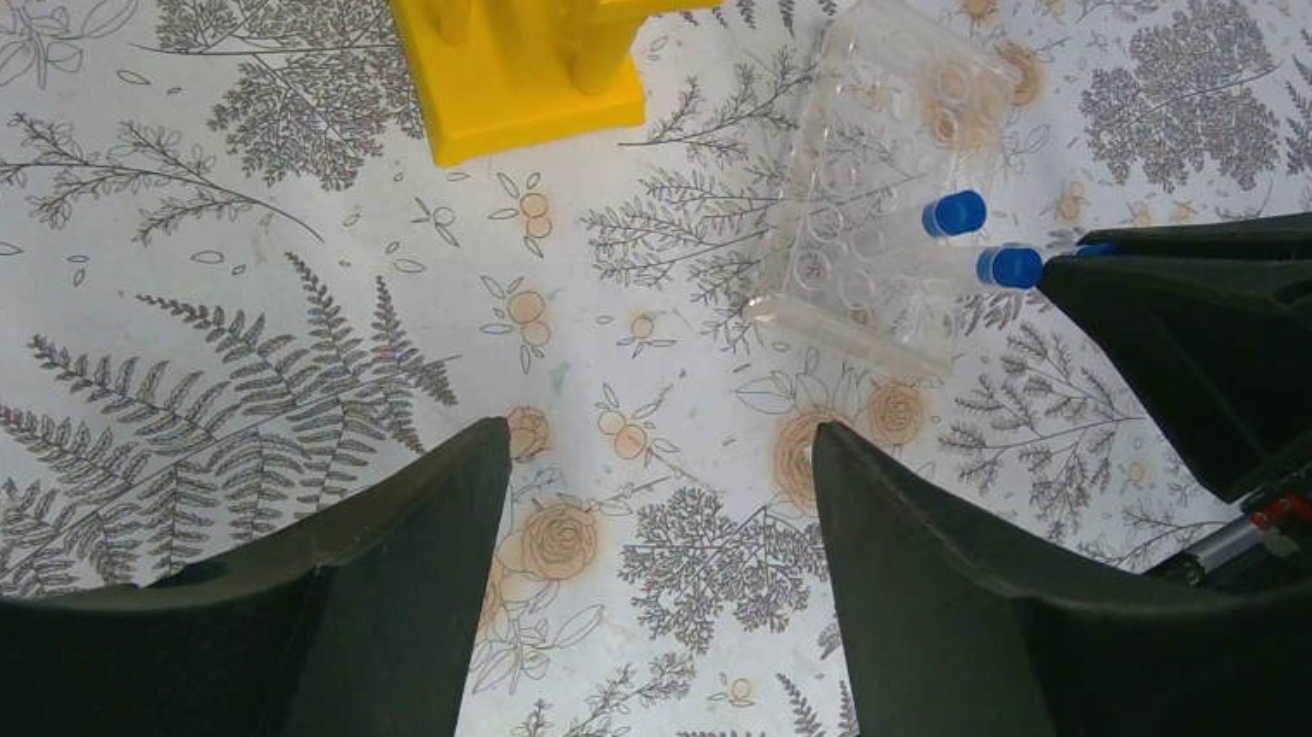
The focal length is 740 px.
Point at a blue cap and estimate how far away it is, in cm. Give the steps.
Location: (957, 213)
Opposite edges: (922, 222), (984, 207)
Size in the image = √((984 − 922)² + (222 − 207)²) = 64 px
Actual size ≈ 1.8 cm
Depth = focal length × actual size ÷ size in the image = 740 × 1.8 ÷ 64 = 20.8 cm
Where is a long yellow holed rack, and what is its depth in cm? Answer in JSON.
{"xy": [525, 4], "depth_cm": 25.6}
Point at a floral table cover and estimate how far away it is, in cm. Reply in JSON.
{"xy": [251, 299], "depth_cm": 23.3}
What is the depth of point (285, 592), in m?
0.066
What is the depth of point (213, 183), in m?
0.232
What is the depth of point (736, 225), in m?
0.291
